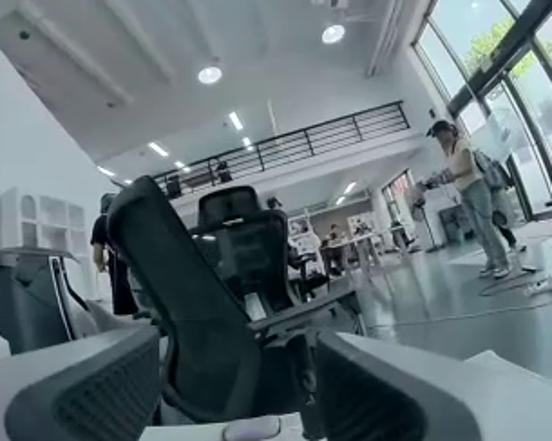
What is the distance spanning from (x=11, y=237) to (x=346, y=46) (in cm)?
719.9

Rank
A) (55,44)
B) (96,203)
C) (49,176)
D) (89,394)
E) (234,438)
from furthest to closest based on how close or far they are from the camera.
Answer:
(55,44) > (96,203) > (49,176) > (234,438) > (89,394)

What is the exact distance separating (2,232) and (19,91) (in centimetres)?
173.4

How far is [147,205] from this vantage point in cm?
47.2

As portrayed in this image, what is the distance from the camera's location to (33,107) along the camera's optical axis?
2.36 metres

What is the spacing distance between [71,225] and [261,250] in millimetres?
2531

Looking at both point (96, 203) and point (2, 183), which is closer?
point (2, 183)

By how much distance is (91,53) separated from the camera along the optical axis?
4.60m

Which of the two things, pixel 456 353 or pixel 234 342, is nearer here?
pixel 234 342

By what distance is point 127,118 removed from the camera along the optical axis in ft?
20.40

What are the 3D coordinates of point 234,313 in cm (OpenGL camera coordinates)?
(-7.6, -17.7, -50.0)

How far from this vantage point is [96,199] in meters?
3.25

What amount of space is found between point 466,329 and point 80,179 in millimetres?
4255

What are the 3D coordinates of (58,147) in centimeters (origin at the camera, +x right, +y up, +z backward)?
(-271.6, 90.6, -272.7)

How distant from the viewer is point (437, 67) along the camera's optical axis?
186.84 inches

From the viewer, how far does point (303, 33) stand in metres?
5.43

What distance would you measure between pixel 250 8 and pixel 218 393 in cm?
618.7

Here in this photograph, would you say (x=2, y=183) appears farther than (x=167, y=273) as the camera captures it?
Yes

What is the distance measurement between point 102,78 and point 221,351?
7.13 meters

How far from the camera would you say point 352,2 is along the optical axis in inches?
178.86

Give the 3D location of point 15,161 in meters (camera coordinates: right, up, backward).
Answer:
(-2.627, 0.570, -2.005)

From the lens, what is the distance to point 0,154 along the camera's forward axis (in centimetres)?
182.2

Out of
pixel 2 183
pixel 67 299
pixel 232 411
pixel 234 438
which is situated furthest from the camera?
pixel 2 183
